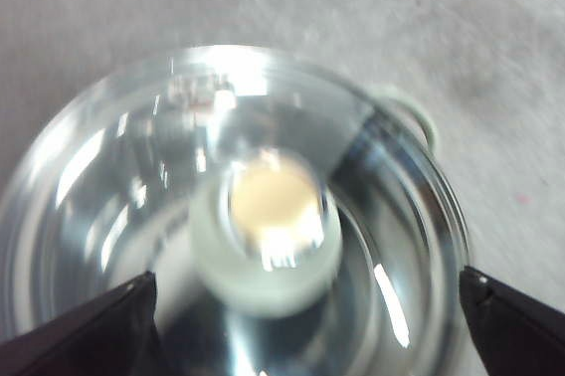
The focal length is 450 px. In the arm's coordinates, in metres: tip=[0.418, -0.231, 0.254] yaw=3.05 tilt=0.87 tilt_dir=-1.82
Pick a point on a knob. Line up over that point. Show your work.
Knob: at (267, 227)
Spot straight below the gripper: (258, 372)
Error right in the image ≈ -0.010 m
Error up in the image ≈ 0.035 m
Image right, in the arm's axes = (cos(yaw), sin(yaw)) = (cos(3.05), sin(3.05)) = (-0.996, 0.091)
Image up, in the arm's axes = (-sin(yaw), cos(yaw)) = (-0.091, -0.996)
Move = error right × image right + error up × image up = -0.010 × (-0.996, 0.091) + 0.035 × (-0.091, -0.996) = (0.007, -0.036) m
Target = tip + move = (0.418, -0.231) + (0.007, -0.036) = (0.425, -0.267) m
Distance to move = √(0.007² + (-0.036)²) = 0.037 m
Lined up to begin with (within 0.02 m)? 0.037 ≥ 0.02, so no
